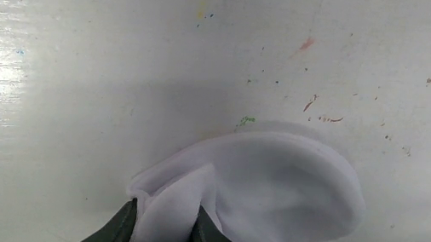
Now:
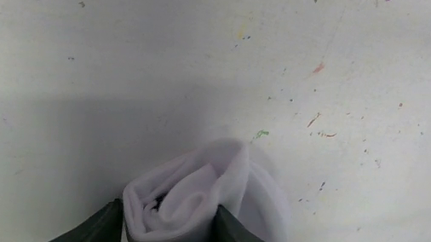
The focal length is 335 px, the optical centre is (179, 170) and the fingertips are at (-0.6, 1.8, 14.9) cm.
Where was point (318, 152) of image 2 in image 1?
[322, 139]
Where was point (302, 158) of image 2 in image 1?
[303, 146]
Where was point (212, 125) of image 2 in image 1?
[186, 115]
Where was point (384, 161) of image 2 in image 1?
[415, 148]
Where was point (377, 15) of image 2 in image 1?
out of view
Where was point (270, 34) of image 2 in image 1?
[237, 9]
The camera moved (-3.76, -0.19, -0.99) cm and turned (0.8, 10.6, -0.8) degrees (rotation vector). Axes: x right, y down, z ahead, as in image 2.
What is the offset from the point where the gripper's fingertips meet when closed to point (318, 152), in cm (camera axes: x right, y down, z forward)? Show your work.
Match in image 1: (322, 139)
Lens distortion: small
With the camera's turn undone = (322, 139) rotated by (-0.8, -10.6, 0.8) degrees = (254, 147)
Shift in x = 254 - 318 = -64 px
Pixels from centre = 254 - 179 = 75 px
Depth = (focal length · move right - pixels from centre · move ahead) / shift = (335 · (-3.76) - 75 · (-0.99)) / (-64) = (-1259.6 - (-74.25)) / (-64) = -1185.35 / (-64) = 18.5 cm
Right of the camera = (x - centre x) · depth / focal length = (318 - 179) · 18.5 / 335 = 7.7 cm
Down from the camera = (y - centre y) · depth / focal length = (152 - 170) · 18.5 / 335 = -1.0 cm
From the fingertips = (right, down, depth) - fingertips = (7.7, -1.0, 18.5) - (-0.6, 1.8, 14.9) = (8.3, -2.8, 3.6) cm
Between the fingers? no
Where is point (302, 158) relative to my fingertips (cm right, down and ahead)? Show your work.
Match in image 1: (303, 146)
Lens distortion: small
With the camera's turn undone = (303, 146) rotated by (-0.8, -10.6, 0.8) degrees = (237, 153)
Shift in x = 237 - 302 = -65 px
Pixels from centre = 237 - 179 = 58 px
Depth = (focal length · move right - pixels from centre · move ahead) / shift = (335 · (-3.76) - 58 · (-0.99)) / (-65) = (-1259.6 - (-57.42)) / (-65) = -1202.18 / (-65) = 18.5 cm
Right of the camera = (x - centre x) · depth / focal length = (302 - 179) · 18.5 / 335 = 6.8 cm
Down from the camera = (y - centre y) · depth / focal length = (158 - 170) · 18.5 / 335 = -0.7 cm
From the fingertips = (right, down, depth) - fingertips = (6.8, -0.7, 18.5) - (-0.6, 1.8, 14.9) = (7.4, -2.5, 3.6) cm
Between the fingers? no
